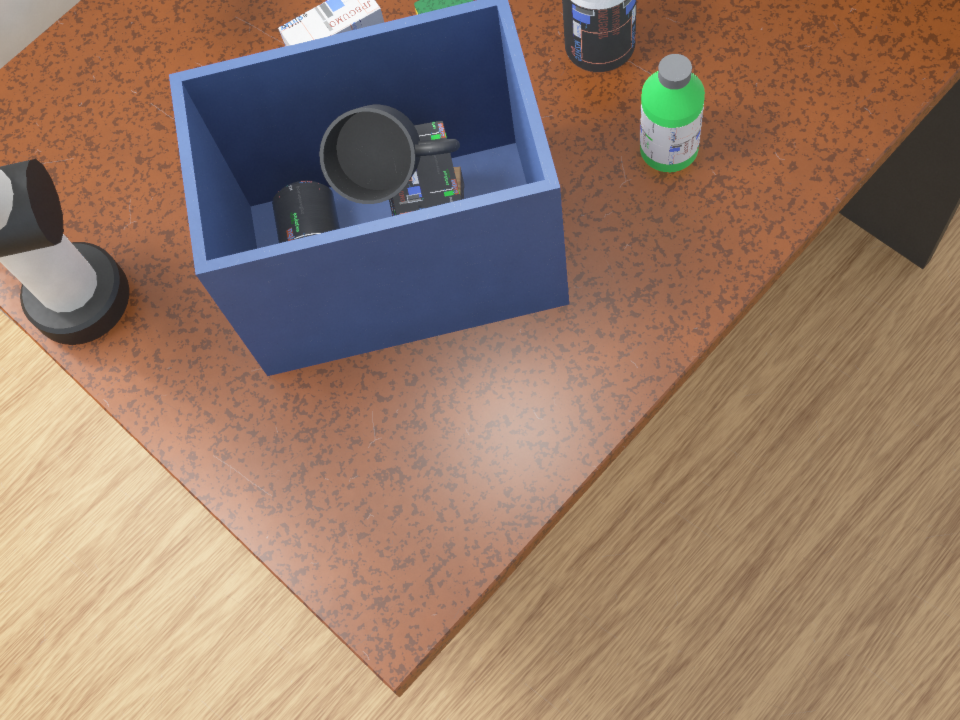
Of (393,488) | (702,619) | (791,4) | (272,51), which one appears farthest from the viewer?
(702,619)

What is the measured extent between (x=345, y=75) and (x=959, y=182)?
105.0 cm

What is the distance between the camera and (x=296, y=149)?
117.6 cm

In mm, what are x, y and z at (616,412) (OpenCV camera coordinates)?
(126, 49, 1127)

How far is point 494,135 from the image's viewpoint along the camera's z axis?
1.226m

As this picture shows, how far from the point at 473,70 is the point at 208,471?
1.471 ft

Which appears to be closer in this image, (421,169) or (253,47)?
(421,169)

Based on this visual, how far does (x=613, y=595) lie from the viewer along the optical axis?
6.046 ft

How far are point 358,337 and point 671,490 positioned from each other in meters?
0.889

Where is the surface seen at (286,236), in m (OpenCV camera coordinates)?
(-0.186, -0.118, 1.168)

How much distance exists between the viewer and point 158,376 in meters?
1.189

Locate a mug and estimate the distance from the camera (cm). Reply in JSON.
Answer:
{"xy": [374, 153], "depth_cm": 110.0}

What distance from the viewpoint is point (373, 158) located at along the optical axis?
1101 millimetres

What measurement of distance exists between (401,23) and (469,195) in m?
0.225

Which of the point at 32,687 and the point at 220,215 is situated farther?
the point at 32,687

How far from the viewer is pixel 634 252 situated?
118.8 centimetres

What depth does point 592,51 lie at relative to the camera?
123.6 centimetres

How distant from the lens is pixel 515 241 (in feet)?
3.402
